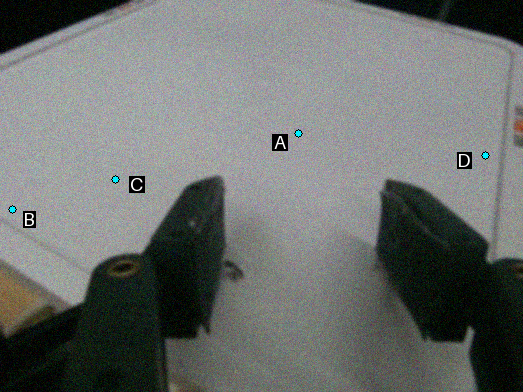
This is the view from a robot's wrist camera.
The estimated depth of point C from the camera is 130 millimetres.
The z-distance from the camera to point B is 118 millimetres.
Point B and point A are 108 millimetres apart.
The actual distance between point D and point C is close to 148 millimetres.
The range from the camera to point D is 145 millimetres.
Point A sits 152 millimetres from the camera.
